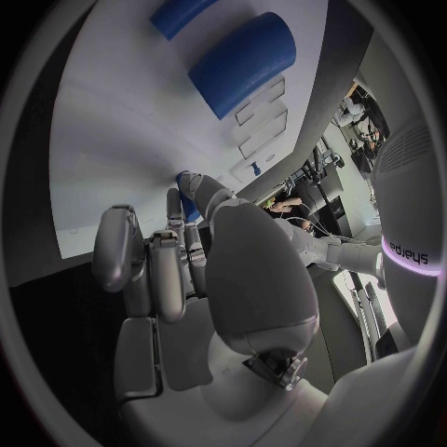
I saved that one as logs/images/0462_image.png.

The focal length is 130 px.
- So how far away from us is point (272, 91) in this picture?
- approximately 0.084 m
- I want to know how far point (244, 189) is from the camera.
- approximately 0.385 m
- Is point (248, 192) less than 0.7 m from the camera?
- yep
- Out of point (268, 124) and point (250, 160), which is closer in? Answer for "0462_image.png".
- point (268, 124)
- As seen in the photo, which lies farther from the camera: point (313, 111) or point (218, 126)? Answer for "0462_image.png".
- point (313, 111)
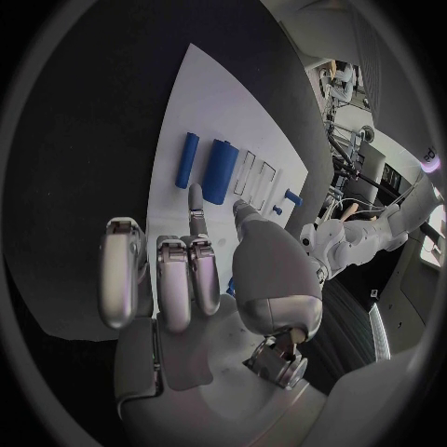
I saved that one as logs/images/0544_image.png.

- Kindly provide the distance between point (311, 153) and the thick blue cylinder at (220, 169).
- approximately 0.336 m
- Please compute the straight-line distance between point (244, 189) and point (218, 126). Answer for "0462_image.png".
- approximately 0.281 m
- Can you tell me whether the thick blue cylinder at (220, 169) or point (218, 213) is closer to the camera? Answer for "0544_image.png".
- the thick blue cylinder at (220, 169)
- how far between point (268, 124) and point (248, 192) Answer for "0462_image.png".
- approximately 0.329 m
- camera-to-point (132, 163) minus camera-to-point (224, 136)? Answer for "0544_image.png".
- approximately -0.038 m
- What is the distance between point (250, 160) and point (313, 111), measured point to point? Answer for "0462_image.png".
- approximately 0.161 m
